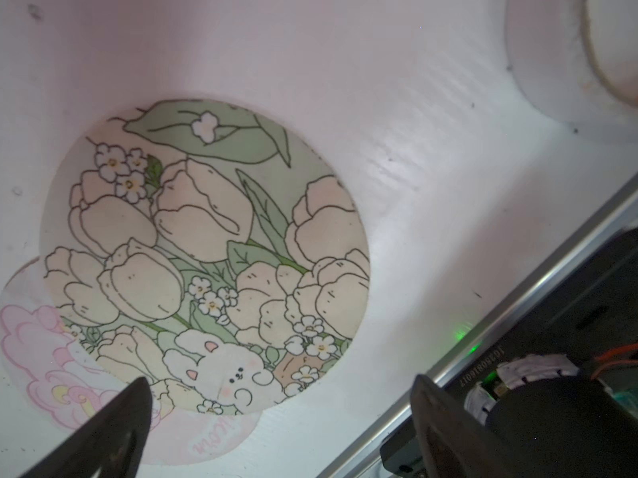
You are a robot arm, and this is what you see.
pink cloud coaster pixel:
x=37, y=351
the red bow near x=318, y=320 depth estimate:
not in this picture
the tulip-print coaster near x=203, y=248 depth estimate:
0.135 metres
